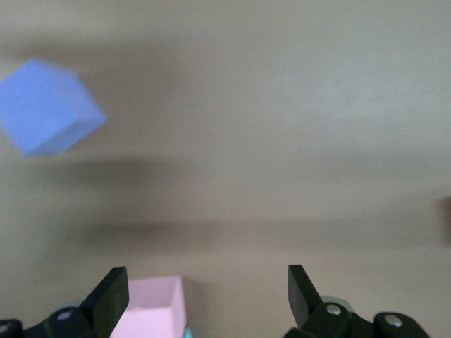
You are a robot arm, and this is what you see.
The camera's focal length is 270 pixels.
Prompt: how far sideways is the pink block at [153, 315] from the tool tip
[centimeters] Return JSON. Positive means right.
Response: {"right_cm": -5.8}

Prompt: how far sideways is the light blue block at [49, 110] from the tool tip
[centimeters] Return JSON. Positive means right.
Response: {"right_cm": -13.8}

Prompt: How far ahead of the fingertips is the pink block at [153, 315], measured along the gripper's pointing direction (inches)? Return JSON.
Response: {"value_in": 3.3}

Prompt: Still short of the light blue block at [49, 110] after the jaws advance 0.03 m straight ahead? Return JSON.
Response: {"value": true}

